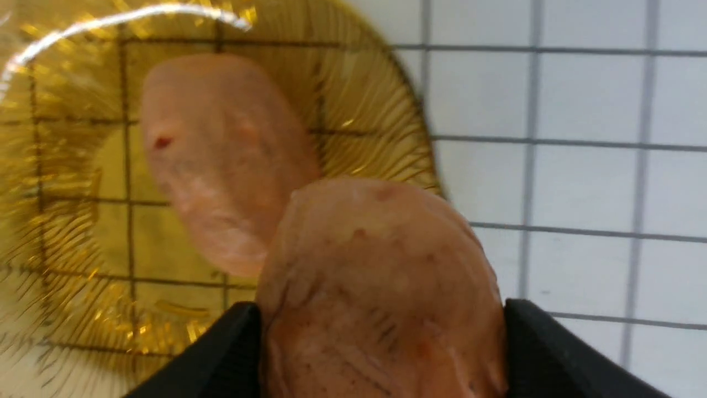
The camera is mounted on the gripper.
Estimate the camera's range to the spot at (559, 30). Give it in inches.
8.4
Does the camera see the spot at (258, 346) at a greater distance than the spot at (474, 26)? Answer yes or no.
no
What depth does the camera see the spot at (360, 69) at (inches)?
8.6
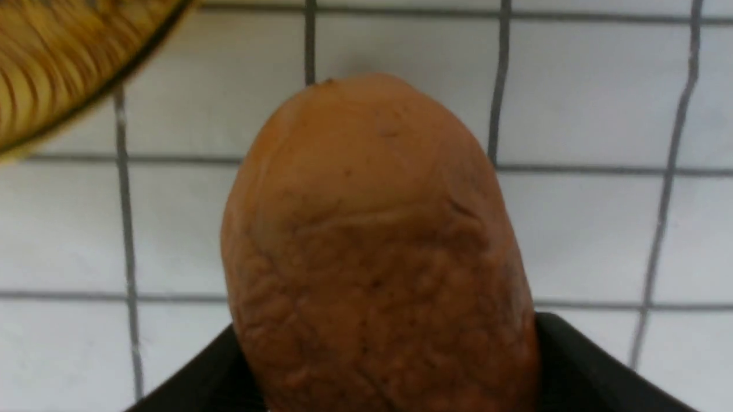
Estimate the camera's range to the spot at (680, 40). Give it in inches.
5.2
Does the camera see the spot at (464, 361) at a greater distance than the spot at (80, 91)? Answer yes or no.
no
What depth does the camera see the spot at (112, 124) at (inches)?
5.3
